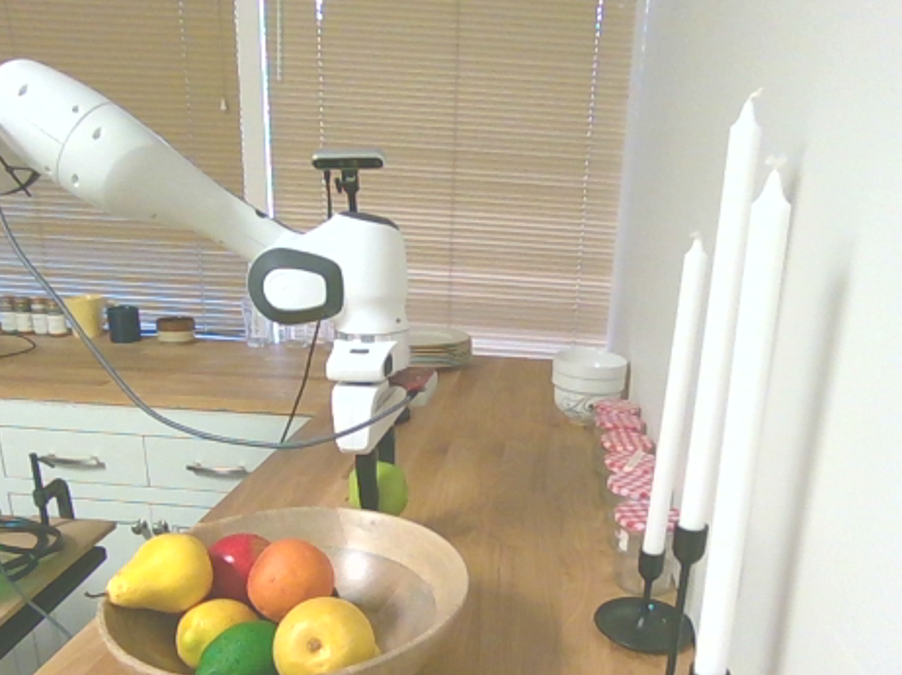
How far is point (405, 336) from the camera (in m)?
0.883
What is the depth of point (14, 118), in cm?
77.6
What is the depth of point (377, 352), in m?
0.851
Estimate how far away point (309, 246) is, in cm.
83.5
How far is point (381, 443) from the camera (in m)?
0.977
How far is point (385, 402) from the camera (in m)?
0.908
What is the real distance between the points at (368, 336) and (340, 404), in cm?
8.7
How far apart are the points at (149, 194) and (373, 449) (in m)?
0.373
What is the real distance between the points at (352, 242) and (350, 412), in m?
0.185
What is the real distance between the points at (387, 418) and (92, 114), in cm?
44.4
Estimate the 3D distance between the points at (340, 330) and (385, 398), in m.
0.097
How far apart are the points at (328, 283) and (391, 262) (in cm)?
7.3
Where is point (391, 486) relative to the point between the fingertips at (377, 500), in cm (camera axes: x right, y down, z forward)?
1.4, -1.6, 2.8
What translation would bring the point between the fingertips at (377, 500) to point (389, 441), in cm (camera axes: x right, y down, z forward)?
1.4, -7.5, 0.9
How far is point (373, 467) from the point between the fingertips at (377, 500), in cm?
8.1
